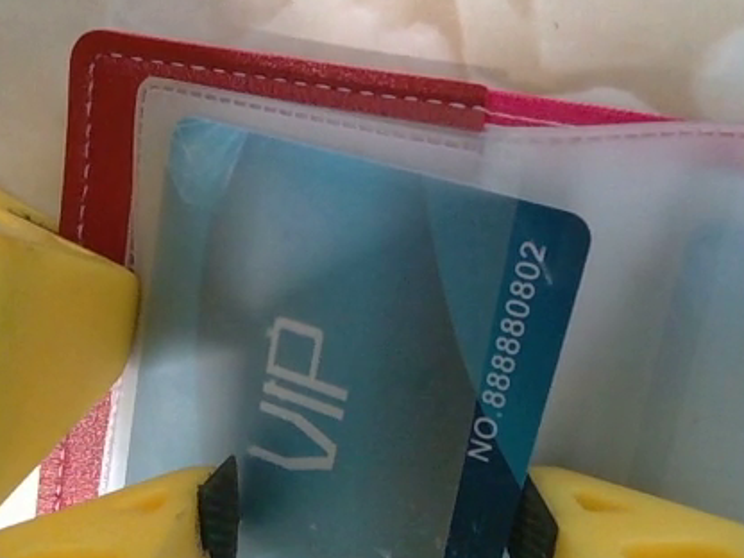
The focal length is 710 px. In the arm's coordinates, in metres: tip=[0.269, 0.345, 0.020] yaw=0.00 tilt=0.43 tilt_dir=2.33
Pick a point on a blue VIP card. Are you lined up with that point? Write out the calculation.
Blue VIP card: at (356, 317)
Going straight down, the gripper lands at: (371, 500)
Error right in the image ≈ -0.002 m
Error up in the image ≈ 0.025 m
Image right, in the arm's axes = (cos(yaw), sin(yaw)) = (cos(0.00), sin(0.00)) = (1.000, 0.000)
Image up, in the arm's axes = (-sin(yaw), cos(yaw)) = (0.000, 1.000)
Move = error right × image right + error up × image up = -0.002 × (1.000, 0.000) + 0.025 × (0.000, 1.000) = (-0.002, 0.025) m
New position = tip + move = (0.269, 0.345) + (-0.002, 0.025) = (0.267, 0.370) m
Distance to move = √((-0.002)² + 0.025²) = 0.025 m
Lined up (within 0.02 m)? 0.025 ≥ 0.02, so no
